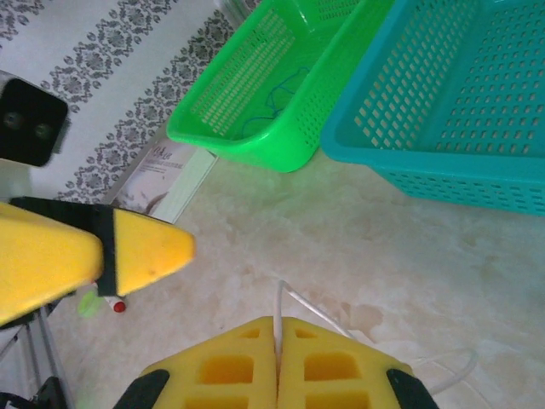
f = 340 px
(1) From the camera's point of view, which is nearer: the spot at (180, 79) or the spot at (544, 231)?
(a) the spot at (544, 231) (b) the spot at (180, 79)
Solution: a
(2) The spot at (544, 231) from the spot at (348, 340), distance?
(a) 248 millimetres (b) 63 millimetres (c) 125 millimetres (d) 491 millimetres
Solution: a
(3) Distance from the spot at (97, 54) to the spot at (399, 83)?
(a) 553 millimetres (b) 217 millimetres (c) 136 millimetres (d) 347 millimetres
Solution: a
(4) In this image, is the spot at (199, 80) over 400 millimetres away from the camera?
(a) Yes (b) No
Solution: a
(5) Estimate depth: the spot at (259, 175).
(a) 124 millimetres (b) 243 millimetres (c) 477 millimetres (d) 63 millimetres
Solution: c
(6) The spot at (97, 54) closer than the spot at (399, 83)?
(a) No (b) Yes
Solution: a
